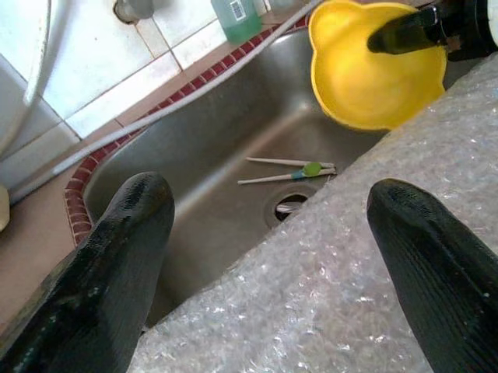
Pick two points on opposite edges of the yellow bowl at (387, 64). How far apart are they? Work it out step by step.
Actual size ≈ 10.9 cm
Endpoints: (312, 64), (445, 64)
Size in the image = 445 − 312 = 133 px
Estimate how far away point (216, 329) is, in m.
0.142
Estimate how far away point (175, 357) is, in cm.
13.9
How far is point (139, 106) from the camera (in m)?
0.474
